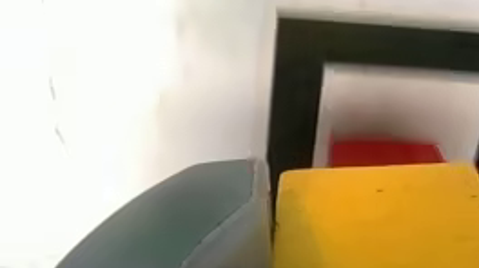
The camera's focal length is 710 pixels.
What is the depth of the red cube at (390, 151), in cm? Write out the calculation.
Actual size: about 4.1 cm
Edges: (329, 151), (439, 151)
Apparent size = 439 - 329 = 110 px
Depth = focal length * actual size / apparent size = 710 * 4.1 / 110 = 26.5 cm
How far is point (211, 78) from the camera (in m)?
0.25
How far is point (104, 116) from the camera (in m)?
0.26
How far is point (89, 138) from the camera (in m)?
0.26
